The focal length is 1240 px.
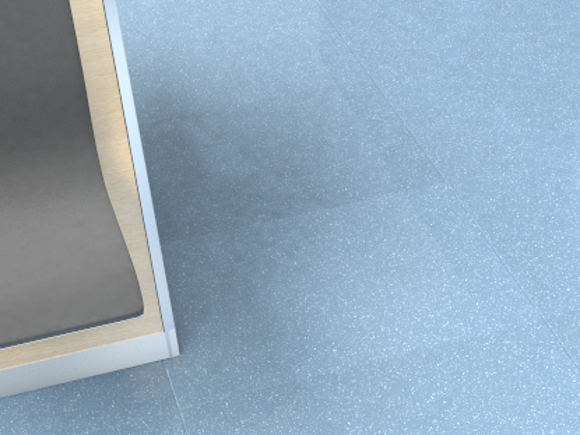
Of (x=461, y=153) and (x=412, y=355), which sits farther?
(x=461, y=153)

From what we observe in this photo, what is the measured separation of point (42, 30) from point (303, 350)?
79 cm

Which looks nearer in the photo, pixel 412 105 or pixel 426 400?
pixel 426 400

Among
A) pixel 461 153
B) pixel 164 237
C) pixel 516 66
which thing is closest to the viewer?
pixel 164 237

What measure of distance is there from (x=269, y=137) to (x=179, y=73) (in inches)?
15.7

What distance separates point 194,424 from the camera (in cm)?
225

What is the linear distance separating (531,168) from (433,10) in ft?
2.59

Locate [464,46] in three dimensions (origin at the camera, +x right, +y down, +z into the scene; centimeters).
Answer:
(46, -45, 330)

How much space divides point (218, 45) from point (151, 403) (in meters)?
1.34

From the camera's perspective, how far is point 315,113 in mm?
3067

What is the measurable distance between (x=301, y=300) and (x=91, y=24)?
2.33ft

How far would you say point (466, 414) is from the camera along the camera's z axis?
2247 mm

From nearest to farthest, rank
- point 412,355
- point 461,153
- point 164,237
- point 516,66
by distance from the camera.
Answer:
point 412,355 → point 164,237 → point 461,153 → point 516,66

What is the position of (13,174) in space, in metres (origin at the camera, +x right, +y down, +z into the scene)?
(-0.49, -0.08, 2.18)

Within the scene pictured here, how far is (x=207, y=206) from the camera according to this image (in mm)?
2781

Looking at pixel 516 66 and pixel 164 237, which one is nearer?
pixel 164 237

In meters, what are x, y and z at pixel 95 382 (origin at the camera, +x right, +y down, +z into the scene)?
(-0.37, 0.31, 2.35)

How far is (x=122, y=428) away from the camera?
2.25 meters

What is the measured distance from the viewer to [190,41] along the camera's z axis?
3.39 m

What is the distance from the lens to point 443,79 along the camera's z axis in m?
3.17

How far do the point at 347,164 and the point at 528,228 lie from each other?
1.52 feet

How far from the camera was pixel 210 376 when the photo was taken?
7.71ft

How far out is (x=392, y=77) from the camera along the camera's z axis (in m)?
3.19
